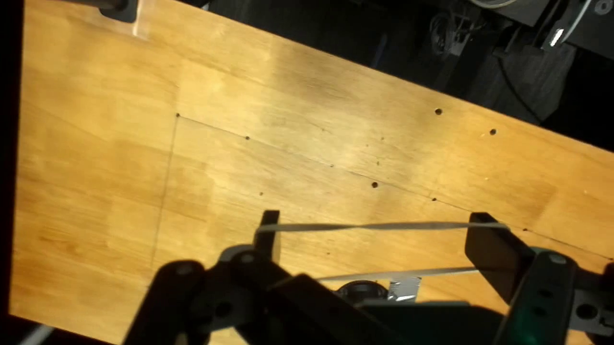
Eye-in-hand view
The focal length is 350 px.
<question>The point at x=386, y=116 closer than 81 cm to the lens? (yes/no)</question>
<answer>Yes.</answer>
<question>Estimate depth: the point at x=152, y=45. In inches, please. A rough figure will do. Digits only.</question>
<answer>19</answer>
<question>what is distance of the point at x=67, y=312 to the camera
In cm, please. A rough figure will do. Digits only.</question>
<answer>63</answer>
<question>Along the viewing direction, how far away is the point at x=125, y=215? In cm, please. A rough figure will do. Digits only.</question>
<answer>56</answer>
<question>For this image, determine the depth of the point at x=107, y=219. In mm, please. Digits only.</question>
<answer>566</answer>
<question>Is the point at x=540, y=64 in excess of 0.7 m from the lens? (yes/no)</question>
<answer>Yes.</answer>
